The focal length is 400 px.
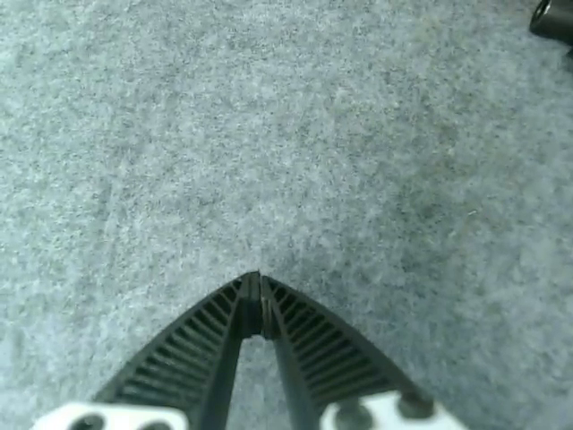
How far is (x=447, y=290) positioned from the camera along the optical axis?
15.8 centimetres

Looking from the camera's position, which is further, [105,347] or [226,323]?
[105,347]

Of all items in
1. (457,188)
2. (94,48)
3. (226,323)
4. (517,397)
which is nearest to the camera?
(226,323)

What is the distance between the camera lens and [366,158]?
0.174 meters

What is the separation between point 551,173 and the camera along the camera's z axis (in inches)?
6.75

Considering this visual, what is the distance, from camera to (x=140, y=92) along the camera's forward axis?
185mm

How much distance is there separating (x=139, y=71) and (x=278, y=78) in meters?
0.065

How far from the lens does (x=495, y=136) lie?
0.580ft

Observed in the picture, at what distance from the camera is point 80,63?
0.190m

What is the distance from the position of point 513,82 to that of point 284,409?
0.562 feet

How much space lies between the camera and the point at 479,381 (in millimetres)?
148

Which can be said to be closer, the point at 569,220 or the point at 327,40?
the point at 569,220

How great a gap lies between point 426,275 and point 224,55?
0.134 meters

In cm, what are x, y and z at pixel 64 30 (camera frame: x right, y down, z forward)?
(-10.7, -8.9, 19.6)

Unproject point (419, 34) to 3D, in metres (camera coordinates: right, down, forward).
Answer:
(0.064, -0.086, 0.193)

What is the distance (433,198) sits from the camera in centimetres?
16.9

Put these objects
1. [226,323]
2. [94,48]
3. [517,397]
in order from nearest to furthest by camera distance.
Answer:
1. [226,323]
2. [517,397]
3. [94,48]

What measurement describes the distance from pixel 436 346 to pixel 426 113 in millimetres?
99

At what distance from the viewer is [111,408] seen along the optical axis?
0.071m

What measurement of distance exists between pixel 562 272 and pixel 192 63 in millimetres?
182

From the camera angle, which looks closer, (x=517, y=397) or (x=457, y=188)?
(x=517, y=397)

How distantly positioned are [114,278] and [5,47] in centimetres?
12.9

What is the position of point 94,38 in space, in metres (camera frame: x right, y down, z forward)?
(-0.091, -0.085, 0.194)
